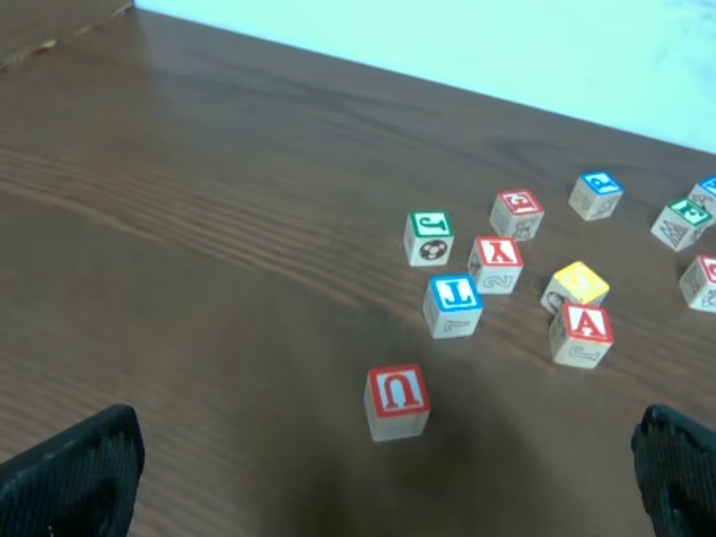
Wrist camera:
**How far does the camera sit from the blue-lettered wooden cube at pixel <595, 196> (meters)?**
About 0.435 m

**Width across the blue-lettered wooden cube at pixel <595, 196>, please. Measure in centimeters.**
About 3.9 cm

